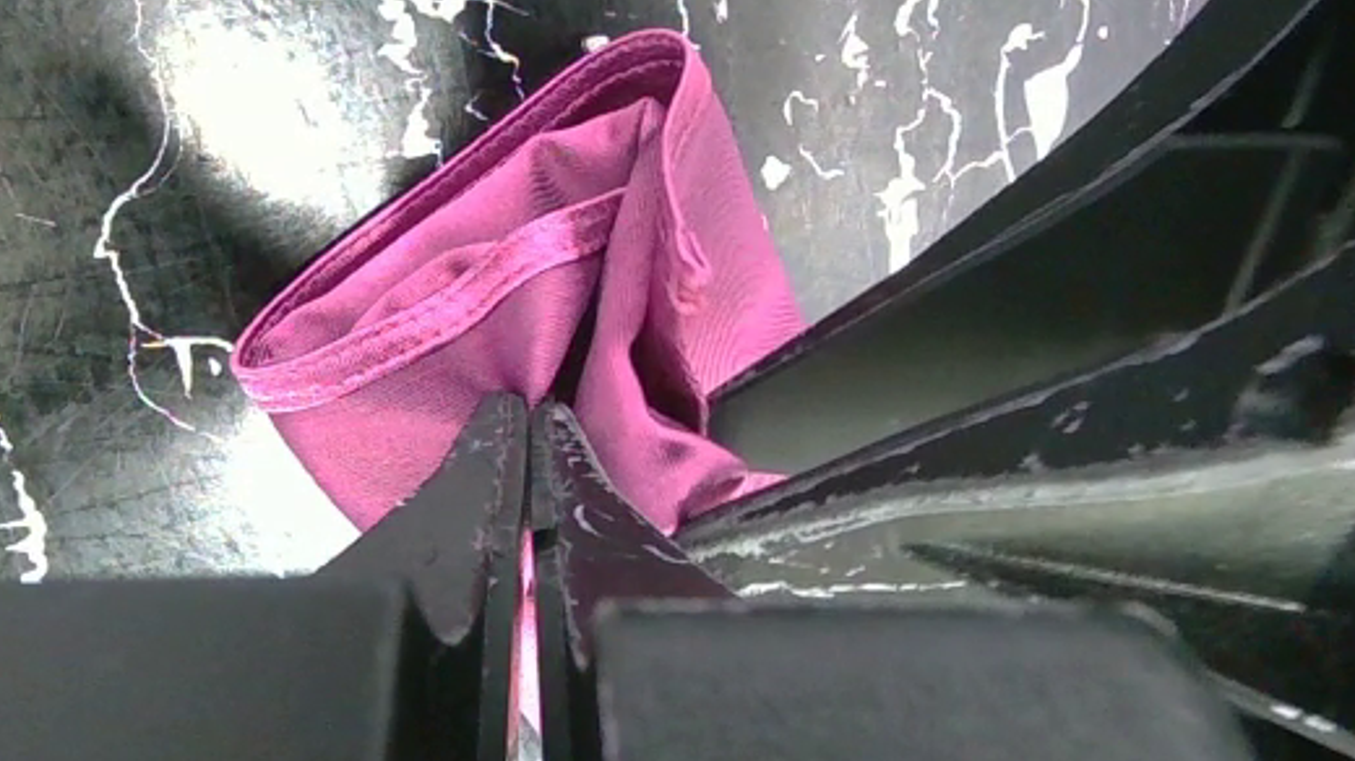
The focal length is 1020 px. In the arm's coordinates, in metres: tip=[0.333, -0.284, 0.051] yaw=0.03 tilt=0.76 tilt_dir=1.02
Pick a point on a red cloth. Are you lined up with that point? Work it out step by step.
Red cloth: pixel (605, 201)
Where the gripper would land, going straight down: (436, 348)
Gap right in the image: about 0.010 m
Gap up in the image: about 0.032 m
Image right, in the arm's axes = (cos(yaw), sin(yaw)) = (cos(0.03), sin(0.03)) = (1.000, 0.030)
Image up, in the arm's axes = (-sin(yaw), cos(yaw)) = (-0.030, 1.000)
Move = gap right * image right + gap up * image up = 0.010 * (1.000, 0.030) + 0.032 * (-0.030, 1.000) = (0.009, 0.032) m
New position = tip + move = (0.333, -0.284) + (0.009, 0.032) = (0.342, -0.252) m
Distance to move = sqrt(0.009^2 + 0.032^2) = 0.033 m
Lined up (within 0.02 m)? 0.033 >= 0.02, so no
